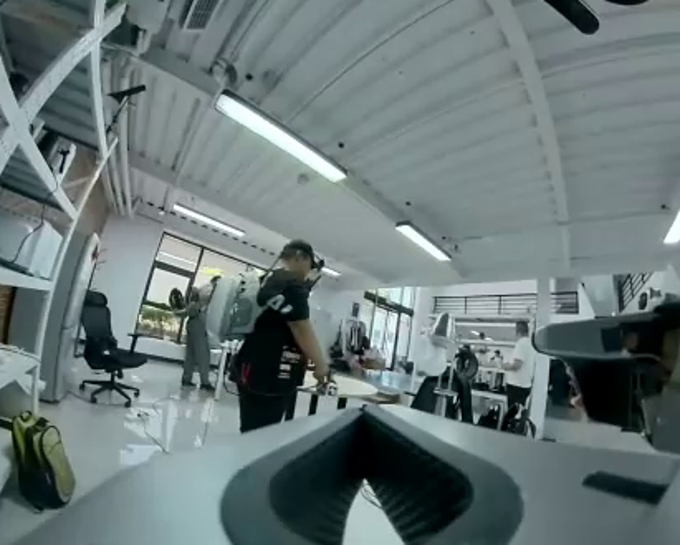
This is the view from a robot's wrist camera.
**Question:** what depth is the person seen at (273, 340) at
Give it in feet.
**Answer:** 4.1

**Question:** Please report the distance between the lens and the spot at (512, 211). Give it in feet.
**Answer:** 8.6

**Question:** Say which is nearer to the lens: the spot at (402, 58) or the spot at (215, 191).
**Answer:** spot at (402, 58)

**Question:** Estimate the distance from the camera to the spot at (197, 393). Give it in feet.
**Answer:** 9.8

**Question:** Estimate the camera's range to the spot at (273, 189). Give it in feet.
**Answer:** 10.8

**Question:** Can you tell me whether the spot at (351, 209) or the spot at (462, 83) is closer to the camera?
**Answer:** spot at (462, 83)

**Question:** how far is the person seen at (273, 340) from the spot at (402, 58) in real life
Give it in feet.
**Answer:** 6.5

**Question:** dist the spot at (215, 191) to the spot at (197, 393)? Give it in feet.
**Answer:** 9.6

